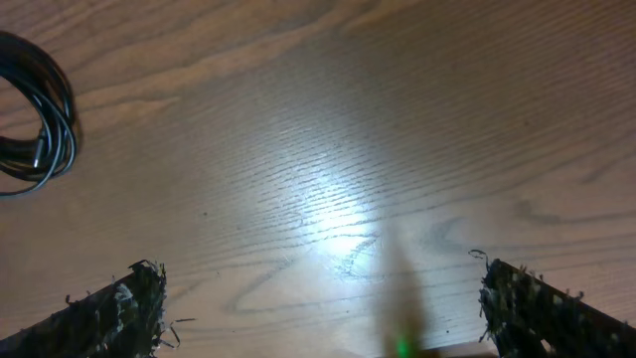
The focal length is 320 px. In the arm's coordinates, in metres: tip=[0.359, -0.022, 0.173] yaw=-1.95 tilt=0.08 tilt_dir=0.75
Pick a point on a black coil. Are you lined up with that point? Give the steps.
Black coil: pixel (38, 158)
Going straight down, the gripper lands at: (332, 134)
Gap right in the picture ≈ -0.260 m
Gap up in the picture ≈ -0.026 m
Picture right, in the arm's axes = (cos(yaw), sin(yaw)) = (cos(-1.95), sin(-1.95)) = (-0.370, -0.929)
Picture up, in the arm's axes = (-sin(yaw), cos(yaw)) = (0.929, -0.370)
Move = gap right × picture right + gap up × picture up = -0.260 × (-0.370, -0.929) + (-0.026) × (0.929, -0.370) = (0.072, 0.251) m
Target = tip + move = (0.359, -0.022) + (0.072, 0.251) = (0.431, 0.229) m
Distance to move = √(0.072² + 0.251²) = 0.261 m
Lined up (within 0.02 m)? 0.261 ≥ 0.02, so no
